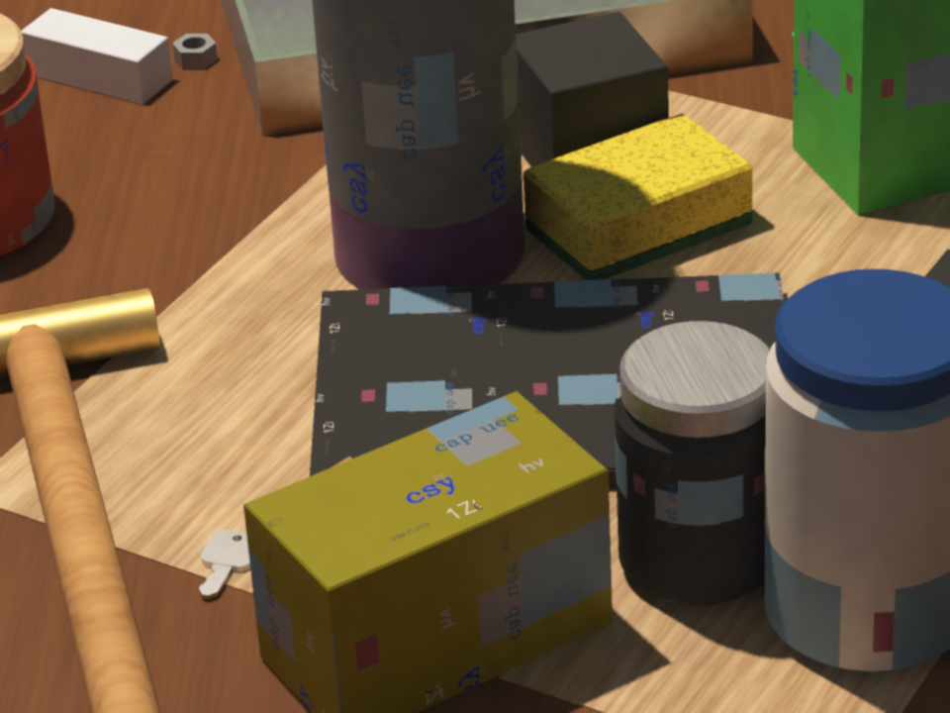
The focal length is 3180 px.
Operator: How far do you reckon the jar located at (693, 462) is from the sponge located at (637, 197)? Answer in meters.
Robot: 0.26 metres
Operator: Could you estimate how far the cube located at (586, 85) is from the camera? Answer in meters.
Robot: 1.47 metres
Operator: Under 0.7 metres from the camera, pixel (395, 428)?
Robot: nope
Operator: Determine whether the nut located at (195, 51) is positioned farther from the camera than pixel (122, 667).
Robot: yep
